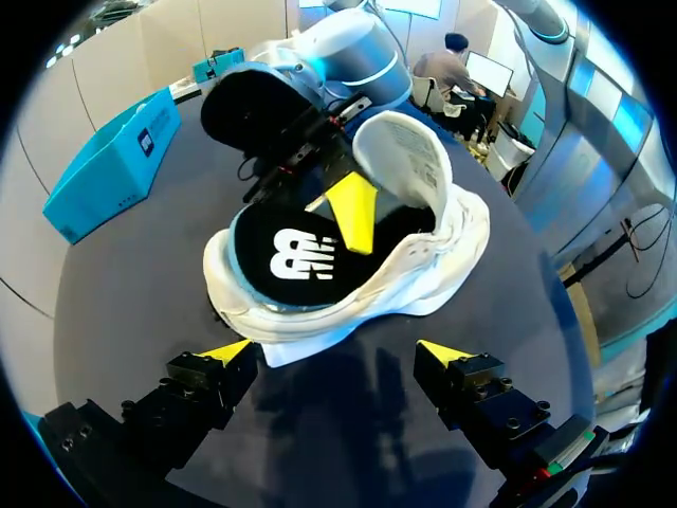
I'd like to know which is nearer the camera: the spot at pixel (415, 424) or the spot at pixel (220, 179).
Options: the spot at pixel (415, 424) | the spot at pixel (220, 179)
the spot at pixel (415, 424)
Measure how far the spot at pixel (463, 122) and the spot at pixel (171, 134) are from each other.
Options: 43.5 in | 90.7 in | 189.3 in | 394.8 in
90.7 in
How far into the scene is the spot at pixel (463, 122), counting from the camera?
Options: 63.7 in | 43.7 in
63.7 in
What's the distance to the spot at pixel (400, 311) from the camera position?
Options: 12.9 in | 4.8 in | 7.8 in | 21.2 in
7.8 in
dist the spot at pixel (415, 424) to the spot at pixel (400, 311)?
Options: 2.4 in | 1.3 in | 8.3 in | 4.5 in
4.5 in
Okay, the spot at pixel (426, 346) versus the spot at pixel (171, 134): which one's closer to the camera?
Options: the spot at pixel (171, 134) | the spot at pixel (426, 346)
the spot at pixel (426, 346)
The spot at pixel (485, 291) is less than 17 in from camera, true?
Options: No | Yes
Yes
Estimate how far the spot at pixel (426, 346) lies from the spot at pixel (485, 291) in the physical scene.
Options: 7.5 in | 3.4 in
7.5 in
